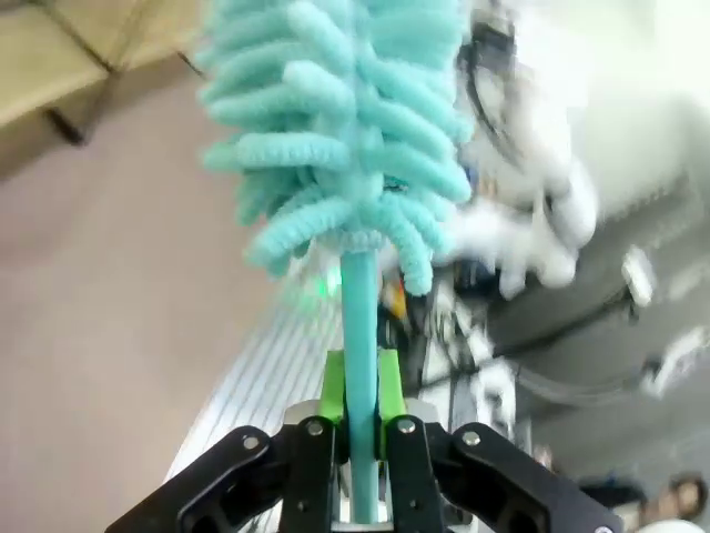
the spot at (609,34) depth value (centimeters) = 235.3
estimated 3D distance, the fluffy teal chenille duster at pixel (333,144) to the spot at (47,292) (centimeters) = 51.7
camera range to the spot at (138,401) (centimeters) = 45.9
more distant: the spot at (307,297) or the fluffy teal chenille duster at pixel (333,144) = spot at (307,297)
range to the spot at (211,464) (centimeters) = 8.6
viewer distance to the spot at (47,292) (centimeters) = 41.5
